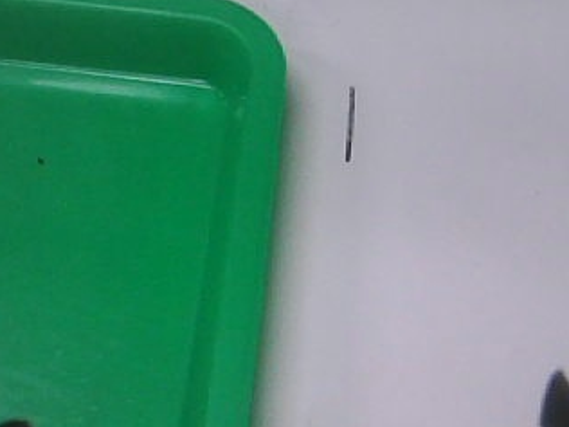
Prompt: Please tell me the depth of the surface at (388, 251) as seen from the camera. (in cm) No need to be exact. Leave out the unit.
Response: 34

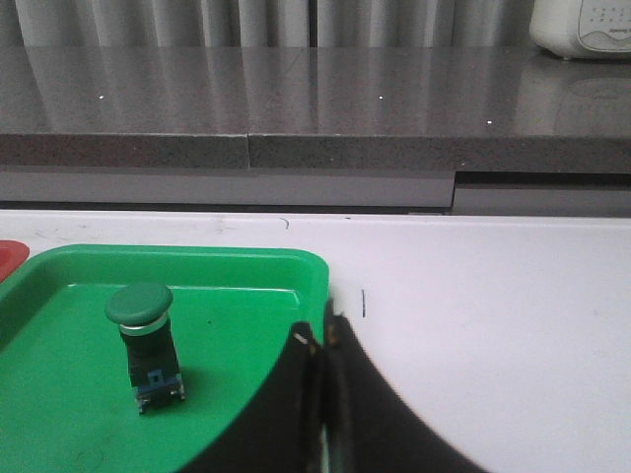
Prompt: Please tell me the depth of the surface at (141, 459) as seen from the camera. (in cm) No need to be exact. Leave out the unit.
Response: 28

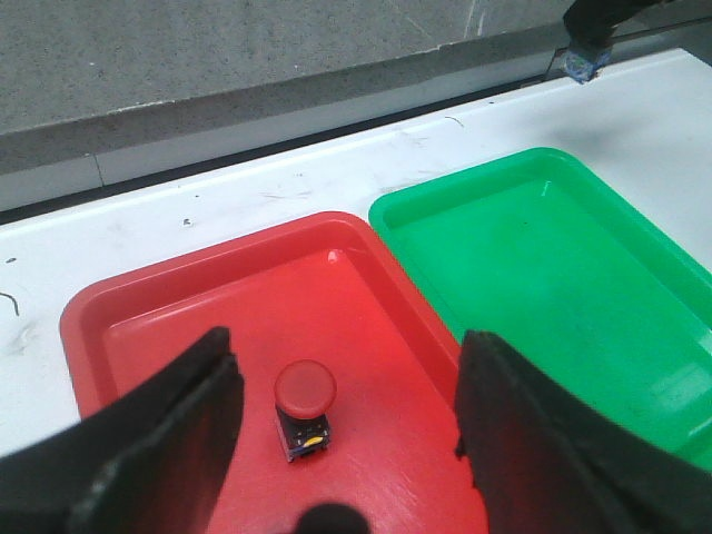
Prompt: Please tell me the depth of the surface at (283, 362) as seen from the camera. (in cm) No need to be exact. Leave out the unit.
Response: 43

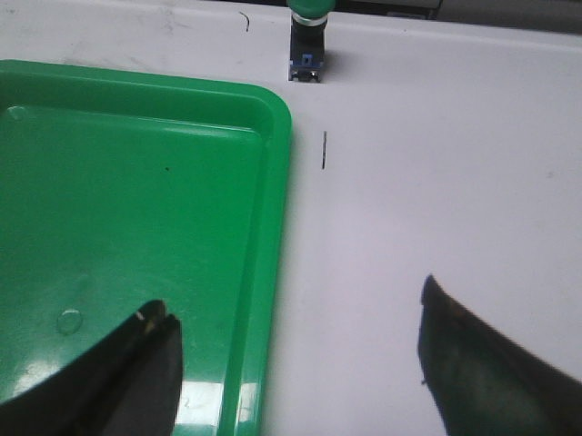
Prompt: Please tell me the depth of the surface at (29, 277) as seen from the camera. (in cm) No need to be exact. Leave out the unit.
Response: 31

